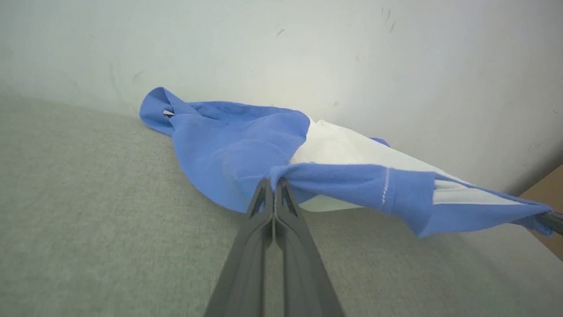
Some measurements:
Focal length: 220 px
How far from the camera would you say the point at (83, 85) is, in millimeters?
Around 362 millimeters.
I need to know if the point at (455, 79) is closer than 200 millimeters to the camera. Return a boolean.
False
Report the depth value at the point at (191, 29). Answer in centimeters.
Around 33 centimeters.
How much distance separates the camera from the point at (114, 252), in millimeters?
Around 142 millimeters.
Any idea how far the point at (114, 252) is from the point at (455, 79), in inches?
Around 23 inches.
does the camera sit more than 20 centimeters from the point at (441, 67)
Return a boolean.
True
